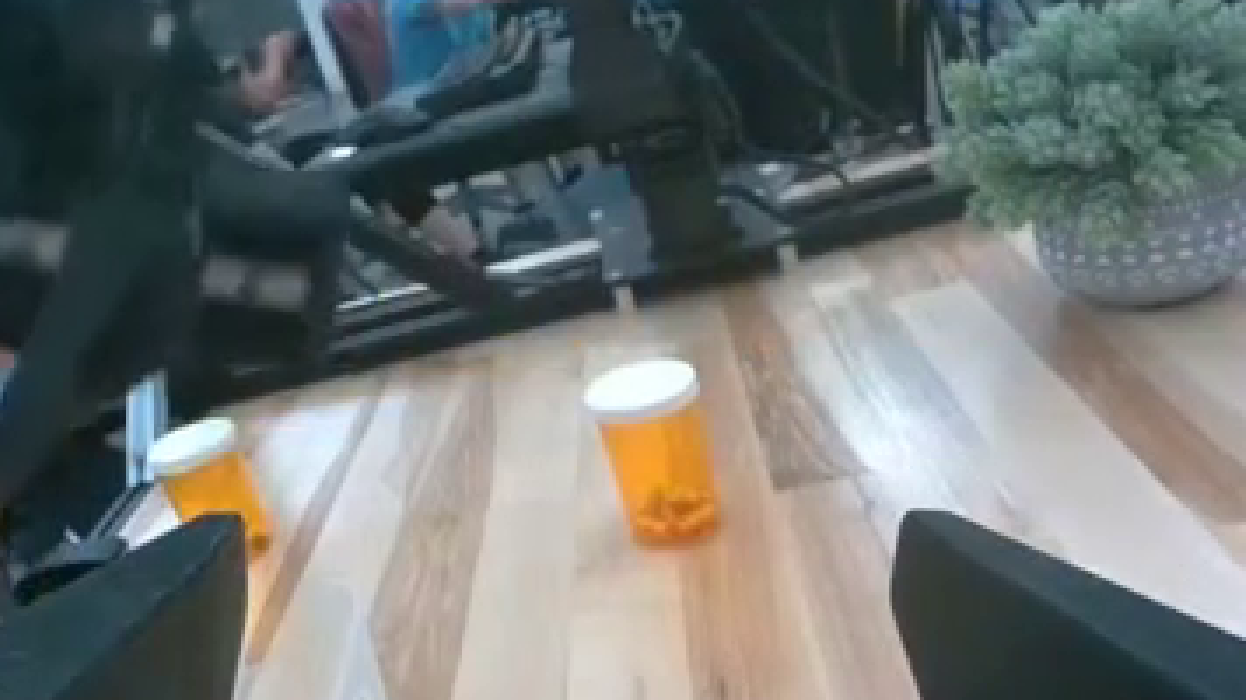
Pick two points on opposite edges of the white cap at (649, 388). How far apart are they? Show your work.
Actual size ~ 4.5 cm
Edge pixels: (585, 402), (698, 379)
Apparent size = sqrt((698 - 585)**2 + (402 - 379)**2) = 115 px
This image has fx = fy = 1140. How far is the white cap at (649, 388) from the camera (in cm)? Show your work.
Distance from the camera = focal length * actual size / apparent size = 1140 * 4.5 / 115 = 44.6 cm
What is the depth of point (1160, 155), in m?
0.448
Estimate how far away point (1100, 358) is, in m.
0.494
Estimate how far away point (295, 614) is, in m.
0.506
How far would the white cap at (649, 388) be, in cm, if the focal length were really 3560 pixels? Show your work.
Distance from the camera = focal length * actual size / apparent size = 3560 * 4.5 / 115 = 139.3 cm
